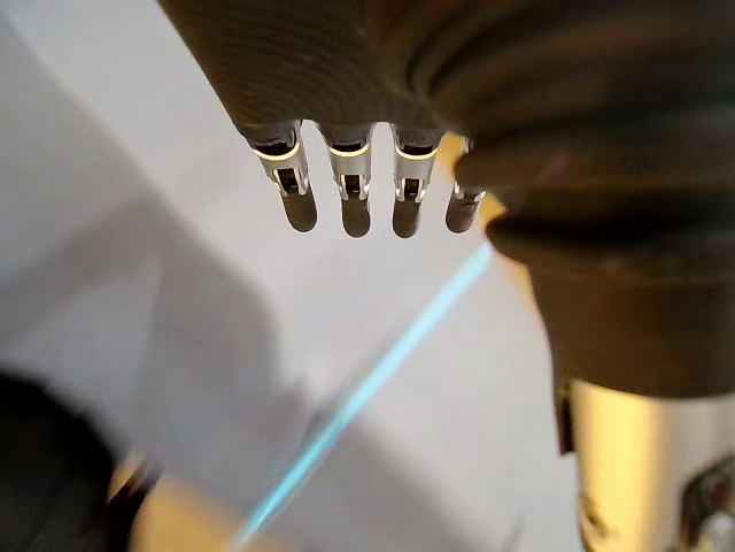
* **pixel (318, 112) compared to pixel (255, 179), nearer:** pixel (318, 112)
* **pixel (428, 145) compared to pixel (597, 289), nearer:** pixel (597, 289)
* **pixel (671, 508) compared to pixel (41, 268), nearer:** pixel (671, 508)
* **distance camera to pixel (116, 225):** 60 cm
